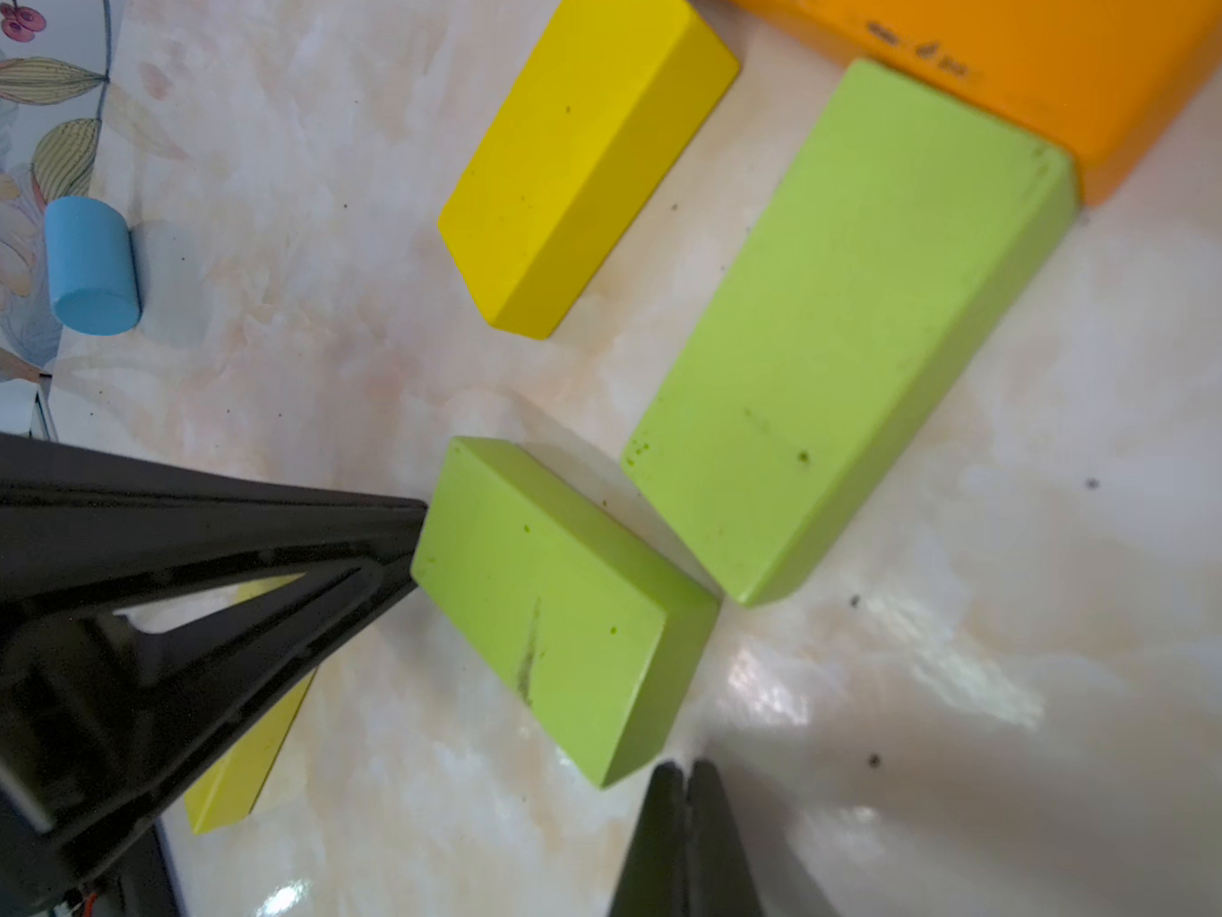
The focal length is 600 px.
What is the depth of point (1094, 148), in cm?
6.1
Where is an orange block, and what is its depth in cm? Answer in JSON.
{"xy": [1081, 42], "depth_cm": 6.2}
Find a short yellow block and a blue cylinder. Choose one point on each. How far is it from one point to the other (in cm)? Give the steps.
Short yellow block: pixel (627, 75), depth ≈ 9.7 cm
Blue cylinder: pixel (90, 255), depth ≈ 27.5 cm
Gap in the image plane ≈ 26.9 cm
Depth gap = 27.5 − 9.7 = 17.8 cm
Distance = √(gap in the image plane² + depth gap²) = √(26.9² + 17.8²) = 32.3 cm
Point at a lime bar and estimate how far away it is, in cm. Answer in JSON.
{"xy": [914, 221], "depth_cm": 7.0}
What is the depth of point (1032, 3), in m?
0.065
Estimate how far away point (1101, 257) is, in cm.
7.2
